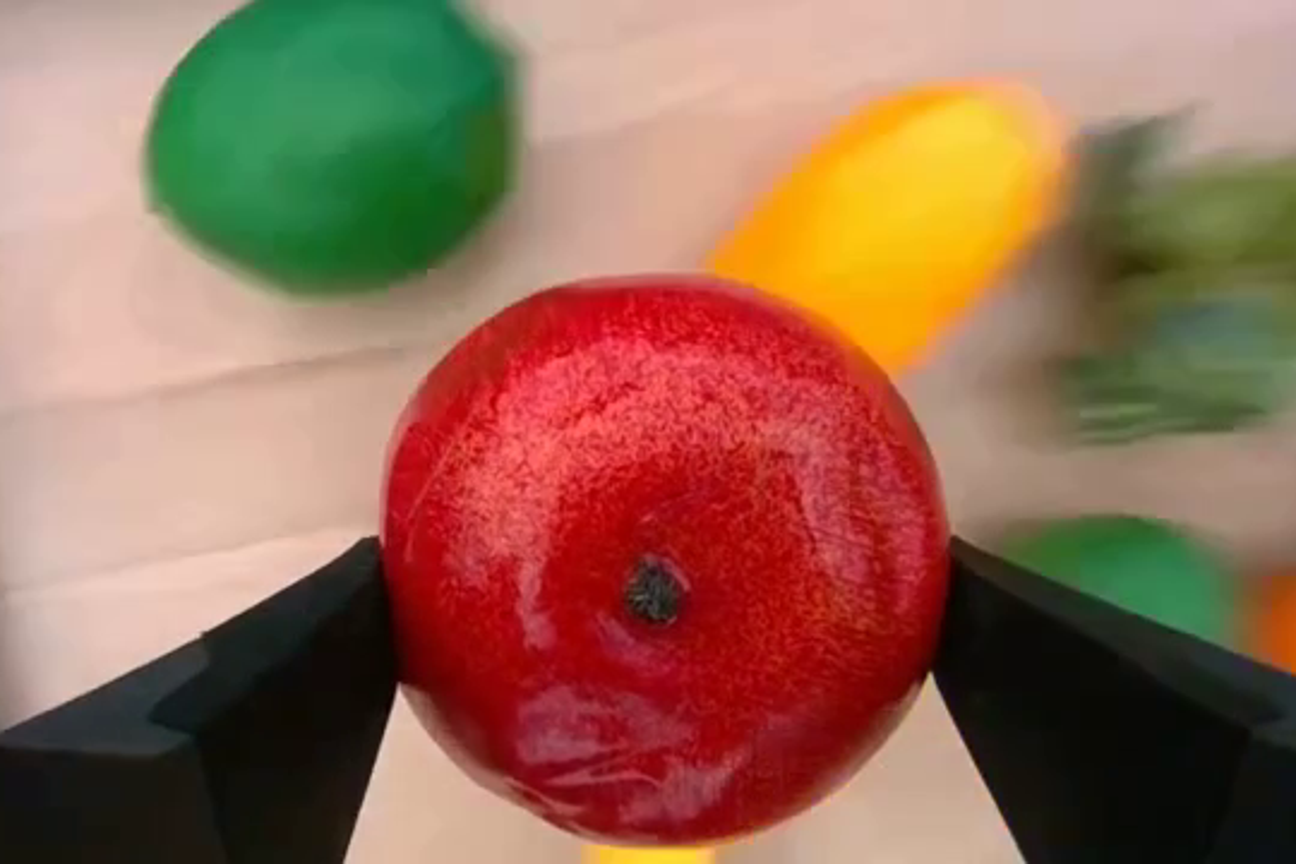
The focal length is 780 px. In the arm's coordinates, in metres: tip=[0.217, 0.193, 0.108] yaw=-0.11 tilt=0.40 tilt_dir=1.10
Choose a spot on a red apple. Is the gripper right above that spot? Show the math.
Red apple: at (668, 526)
Going straight down, the gripper lands at: (659, 574)
Gap right in the image ≈ -0.005 m
Gap up in the image ≈ 0.010 m
Image right, in the arm's axes = (cos(yaw), sin(yaw)) = (cos(-0.11), sin(-0.11)) = (0.994, -0.110)
Image up, in the arm's axes = (-sin(yaw), cos(yaw)) = (0.110, 0.994)
Move = gap right × image right + gap up × image up = -0.005 × (0.994, -0.110) + 0.010 × (0.110, 0.994) = (-0.004, 0.010) m
Goal = tip + move = (0.217, 0.193) + (-0.004, 0.010) = (0.213, 0.203) m
Length of the move = √((-0.004)² + 0.010²) = 0.011 m
Lined up (within 0.02 m)? 0.011 < 0.02, so yes
